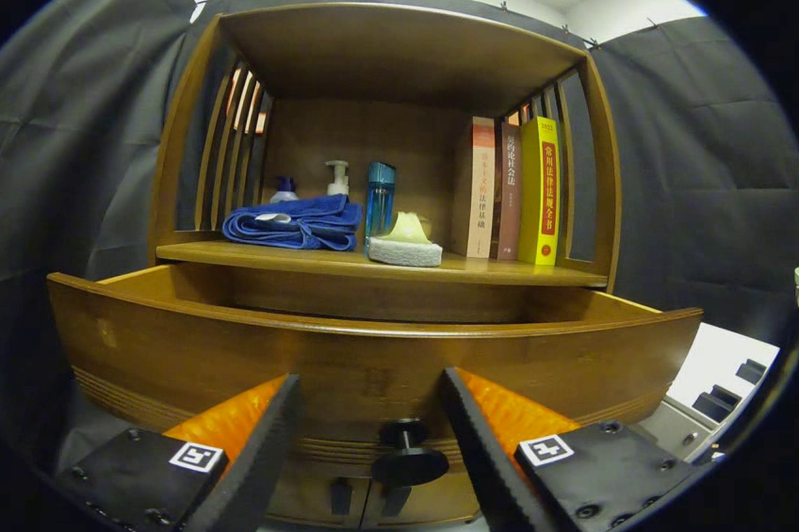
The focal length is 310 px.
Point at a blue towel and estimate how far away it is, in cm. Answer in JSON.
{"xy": [325, 217], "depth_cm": 42.4}
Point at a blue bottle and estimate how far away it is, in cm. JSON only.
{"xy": [380, 180], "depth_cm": 58.3}
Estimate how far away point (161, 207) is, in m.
0.299
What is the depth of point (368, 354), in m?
0.144
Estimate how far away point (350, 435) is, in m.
0.149
